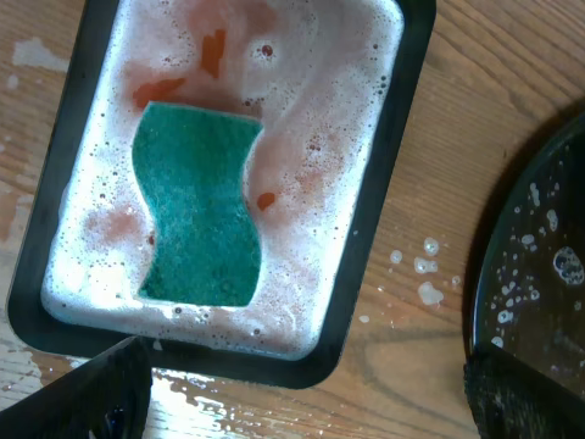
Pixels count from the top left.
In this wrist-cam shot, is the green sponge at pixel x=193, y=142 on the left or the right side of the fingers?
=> left
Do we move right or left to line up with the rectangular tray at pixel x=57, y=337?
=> left
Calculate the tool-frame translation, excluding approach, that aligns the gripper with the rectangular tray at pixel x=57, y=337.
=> 0.138 meters left / 0.082 meters down
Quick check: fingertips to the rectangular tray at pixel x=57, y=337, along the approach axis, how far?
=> ~0.096 meters
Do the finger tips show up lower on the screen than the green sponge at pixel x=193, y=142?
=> yes
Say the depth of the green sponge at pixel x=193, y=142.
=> ~0.222 meters
